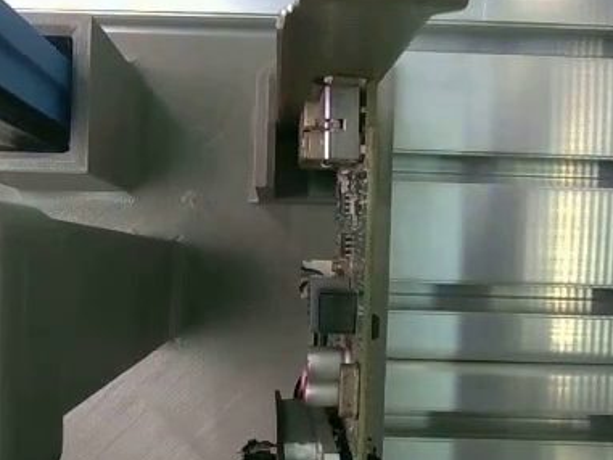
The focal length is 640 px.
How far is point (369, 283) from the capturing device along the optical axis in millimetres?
120

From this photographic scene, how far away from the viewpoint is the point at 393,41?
0.090m

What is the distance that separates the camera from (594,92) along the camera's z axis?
0.201m

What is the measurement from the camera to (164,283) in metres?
0.175

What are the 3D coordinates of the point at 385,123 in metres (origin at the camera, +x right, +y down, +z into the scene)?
(0.023, -0.032, 0.194)

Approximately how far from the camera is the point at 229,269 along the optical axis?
189 mm

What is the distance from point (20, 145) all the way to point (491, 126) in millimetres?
135

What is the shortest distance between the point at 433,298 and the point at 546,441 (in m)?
0.058

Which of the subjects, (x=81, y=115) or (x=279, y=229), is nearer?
(x=81, y=115)

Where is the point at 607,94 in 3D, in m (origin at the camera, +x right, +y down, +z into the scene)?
(0.092, -0.041, 0.201)

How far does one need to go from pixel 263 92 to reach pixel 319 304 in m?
0.055

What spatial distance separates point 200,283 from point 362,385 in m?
0.081

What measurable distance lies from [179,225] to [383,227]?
6.2 centimetres

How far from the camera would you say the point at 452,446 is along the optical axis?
0.643ft

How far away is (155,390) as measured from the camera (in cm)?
18.7

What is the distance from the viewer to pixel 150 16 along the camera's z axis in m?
0.198

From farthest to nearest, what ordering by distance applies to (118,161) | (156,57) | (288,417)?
(156,57) → (118,161) → (288,417)

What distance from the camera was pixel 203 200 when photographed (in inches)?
7.49

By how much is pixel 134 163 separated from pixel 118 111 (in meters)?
0.019

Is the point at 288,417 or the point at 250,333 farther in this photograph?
the point at 250,333

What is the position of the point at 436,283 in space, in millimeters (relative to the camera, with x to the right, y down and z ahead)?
(40, 17, 198)

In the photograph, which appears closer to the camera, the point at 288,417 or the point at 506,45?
the point at 288,417

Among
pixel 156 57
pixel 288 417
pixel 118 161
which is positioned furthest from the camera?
pixel 156 57
